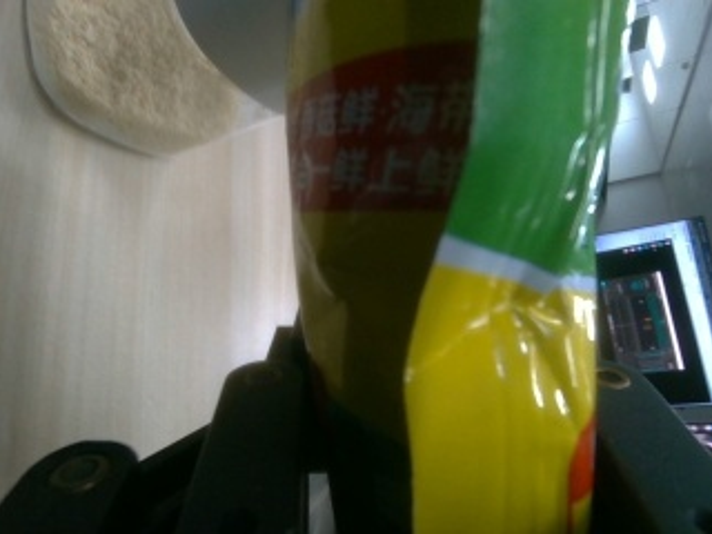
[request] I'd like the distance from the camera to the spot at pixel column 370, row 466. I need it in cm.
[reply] Close to 6.4 cm.
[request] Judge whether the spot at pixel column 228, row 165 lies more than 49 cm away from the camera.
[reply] no
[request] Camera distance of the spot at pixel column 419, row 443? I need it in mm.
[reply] It's roughly 54 mm from the lens.
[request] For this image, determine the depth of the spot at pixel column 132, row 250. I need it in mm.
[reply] It's about 196 mm away.
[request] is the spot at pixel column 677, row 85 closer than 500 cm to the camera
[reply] yes
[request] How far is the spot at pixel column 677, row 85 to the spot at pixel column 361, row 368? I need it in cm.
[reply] About 383.8 cm apart.
